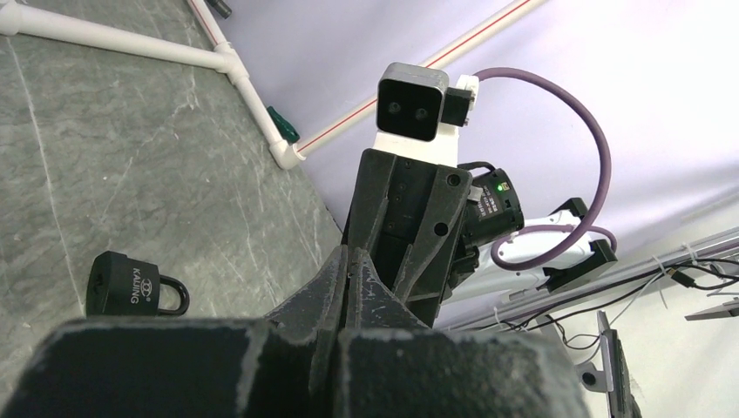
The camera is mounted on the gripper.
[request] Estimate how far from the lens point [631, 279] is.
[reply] 69.1 cm.
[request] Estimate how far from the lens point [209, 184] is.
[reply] 49.3 cm.
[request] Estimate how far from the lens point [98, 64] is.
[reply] 42.2 cm.
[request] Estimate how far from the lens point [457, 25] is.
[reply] 65.2 cm.
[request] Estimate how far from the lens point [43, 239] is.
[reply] 29.9 cm.
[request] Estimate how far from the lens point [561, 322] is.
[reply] 78.5 cm.
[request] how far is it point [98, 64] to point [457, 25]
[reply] 53.9 cm.
